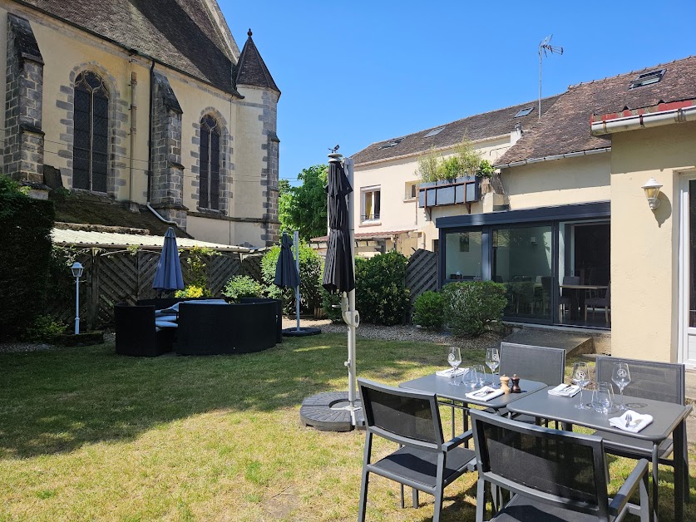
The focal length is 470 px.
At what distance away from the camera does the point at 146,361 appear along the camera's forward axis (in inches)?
324

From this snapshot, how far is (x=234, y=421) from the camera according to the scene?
5.01 m

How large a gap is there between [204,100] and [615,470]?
2210 cm

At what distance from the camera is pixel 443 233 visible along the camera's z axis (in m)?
12.3

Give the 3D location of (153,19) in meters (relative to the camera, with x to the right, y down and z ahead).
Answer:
(-8.91, -11.06, 21.53)

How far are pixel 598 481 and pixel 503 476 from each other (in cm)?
45

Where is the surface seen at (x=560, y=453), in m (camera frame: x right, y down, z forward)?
(0.95, 0.86, 2.11)

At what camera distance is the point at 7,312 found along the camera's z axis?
9281mm

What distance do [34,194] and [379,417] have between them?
1572 centimetres

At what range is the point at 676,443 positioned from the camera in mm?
3115

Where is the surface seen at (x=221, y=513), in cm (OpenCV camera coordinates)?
(-85, 170, 318)

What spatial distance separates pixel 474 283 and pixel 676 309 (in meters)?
4.12

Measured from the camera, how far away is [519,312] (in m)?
10.9

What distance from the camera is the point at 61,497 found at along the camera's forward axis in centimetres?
337

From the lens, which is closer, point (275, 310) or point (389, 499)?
point (389, 499)

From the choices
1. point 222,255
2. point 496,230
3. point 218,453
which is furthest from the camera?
point 222,255

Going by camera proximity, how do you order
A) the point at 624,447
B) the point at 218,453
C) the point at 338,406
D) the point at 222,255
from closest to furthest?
the point at 624,447
the point at 218,453
the point at 338,406
the point at 222,255

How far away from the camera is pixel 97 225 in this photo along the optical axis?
50.1 feet

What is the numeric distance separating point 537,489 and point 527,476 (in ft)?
0.22

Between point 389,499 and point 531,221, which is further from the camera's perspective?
point 531,221

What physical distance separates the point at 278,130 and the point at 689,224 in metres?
20.7

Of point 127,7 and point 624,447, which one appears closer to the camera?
point 624,447

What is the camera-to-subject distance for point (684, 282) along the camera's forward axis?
247 inches
